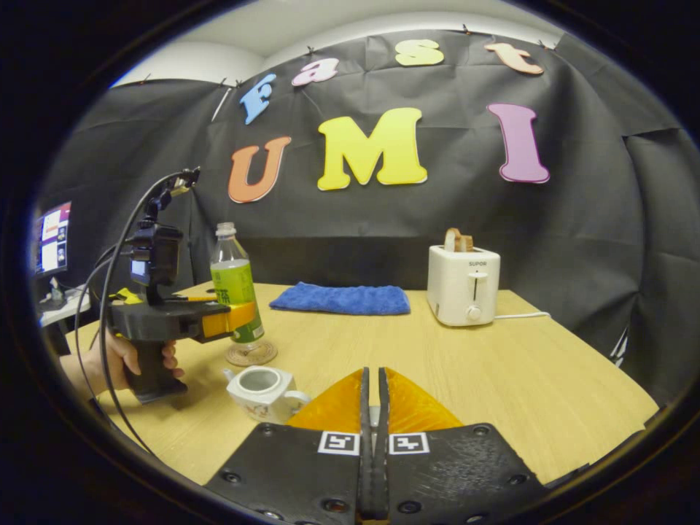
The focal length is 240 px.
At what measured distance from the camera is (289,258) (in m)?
0.795

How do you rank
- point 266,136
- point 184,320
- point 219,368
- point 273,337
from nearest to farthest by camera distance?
point 184,320 < point 219,368 < point 273,337 < point 266,136

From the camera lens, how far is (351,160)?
2.234ft

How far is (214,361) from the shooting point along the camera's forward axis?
0.309 m

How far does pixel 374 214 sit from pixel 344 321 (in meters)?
0.362

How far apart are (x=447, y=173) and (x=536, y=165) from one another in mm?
266

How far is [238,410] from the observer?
0.200 m

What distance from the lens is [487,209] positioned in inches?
21.01

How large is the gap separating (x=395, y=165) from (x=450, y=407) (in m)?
0.672

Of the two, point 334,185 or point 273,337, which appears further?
point 334,185

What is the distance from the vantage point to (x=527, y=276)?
0.525 m

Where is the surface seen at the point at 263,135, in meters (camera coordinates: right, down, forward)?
(-0.394, -0.623, 0.818)

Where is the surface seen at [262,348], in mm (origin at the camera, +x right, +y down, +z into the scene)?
(-159, 167, 363)

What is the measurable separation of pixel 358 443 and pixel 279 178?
0.888 m

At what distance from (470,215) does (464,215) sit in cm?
1.9

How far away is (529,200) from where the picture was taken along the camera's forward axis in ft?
1.535

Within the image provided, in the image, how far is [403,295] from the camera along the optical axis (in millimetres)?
598

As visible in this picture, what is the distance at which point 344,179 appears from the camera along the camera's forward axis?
69.8 centimetres

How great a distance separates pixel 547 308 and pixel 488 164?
1.680ft

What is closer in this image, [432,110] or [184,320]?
[184,320]

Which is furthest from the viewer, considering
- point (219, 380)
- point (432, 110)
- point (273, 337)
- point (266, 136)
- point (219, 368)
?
point (266, 136)

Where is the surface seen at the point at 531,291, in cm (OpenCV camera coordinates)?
(52.5, 9.3, 51.9)

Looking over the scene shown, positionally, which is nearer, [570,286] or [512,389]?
[512,389]
